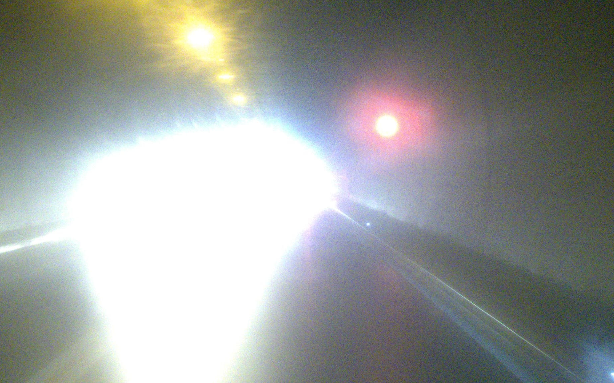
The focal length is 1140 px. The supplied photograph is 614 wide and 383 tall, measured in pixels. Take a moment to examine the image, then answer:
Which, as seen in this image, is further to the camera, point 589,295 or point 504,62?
point 504,62

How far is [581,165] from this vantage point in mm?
14262

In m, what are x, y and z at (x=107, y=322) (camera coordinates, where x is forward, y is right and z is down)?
(11.29, -1.97, 1.29)

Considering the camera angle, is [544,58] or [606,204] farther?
[544,58]

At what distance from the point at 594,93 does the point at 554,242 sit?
277cm

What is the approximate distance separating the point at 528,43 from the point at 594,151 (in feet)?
12.4

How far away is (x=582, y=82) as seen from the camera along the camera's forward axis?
14065 millimetres

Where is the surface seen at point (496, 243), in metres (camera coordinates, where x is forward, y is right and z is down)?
(19.48, 3.23, 0.88)

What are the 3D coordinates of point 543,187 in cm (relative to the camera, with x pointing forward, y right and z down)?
(1640, 339, -6)

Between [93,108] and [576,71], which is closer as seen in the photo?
[576,71]

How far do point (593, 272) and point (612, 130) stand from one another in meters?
1.60

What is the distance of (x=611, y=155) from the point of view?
1269 cm

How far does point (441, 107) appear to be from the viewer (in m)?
27.2

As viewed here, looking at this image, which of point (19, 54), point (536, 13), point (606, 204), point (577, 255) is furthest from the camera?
point (19, 54)

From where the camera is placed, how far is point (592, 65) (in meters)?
13.5

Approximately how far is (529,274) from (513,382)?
23.2 ft

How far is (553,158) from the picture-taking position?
15943mm

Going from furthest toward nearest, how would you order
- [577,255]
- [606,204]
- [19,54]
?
1. [19,54]
2. [577,255]
3. [606,204]

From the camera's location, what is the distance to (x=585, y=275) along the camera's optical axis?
521 inches

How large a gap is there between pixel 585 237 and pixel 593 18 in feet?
8.44

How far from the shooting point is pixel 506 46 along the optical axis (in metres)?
18.4

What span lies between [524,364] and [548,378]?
781 millimetres

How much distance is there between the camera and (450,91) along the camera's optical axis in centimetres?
2545
